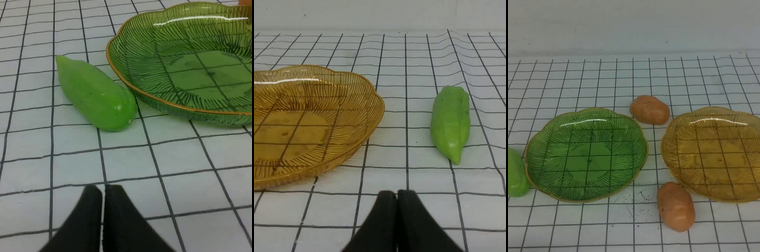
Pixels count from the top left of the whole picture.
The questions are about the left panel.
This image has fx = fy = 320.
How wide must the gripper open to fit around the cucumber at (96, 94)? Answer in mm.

Probably around 48 mm.

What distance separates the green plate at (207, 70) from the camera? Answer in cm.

The depth is 39.6 cm.

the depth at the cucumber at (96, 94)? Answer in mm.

Somewhere near 305 mm.

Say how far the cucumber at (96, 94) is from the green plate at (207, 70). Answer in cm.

approx 17.0 cm

